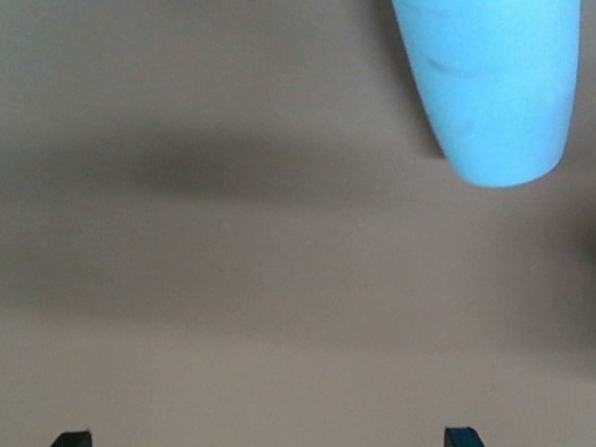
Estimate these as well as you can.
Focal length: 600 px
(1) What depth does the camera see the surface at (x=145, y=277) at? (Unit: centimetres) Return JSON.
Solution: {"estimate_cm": 37.6}
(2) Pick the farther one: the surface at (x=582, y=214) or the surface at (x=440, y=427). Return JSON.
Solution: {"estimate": "surface at (x=440, y=427)"}
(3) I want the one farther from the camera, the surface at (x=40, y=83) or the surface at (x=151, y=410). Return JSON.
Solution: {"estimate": "surface at (x=151, y=410)"}
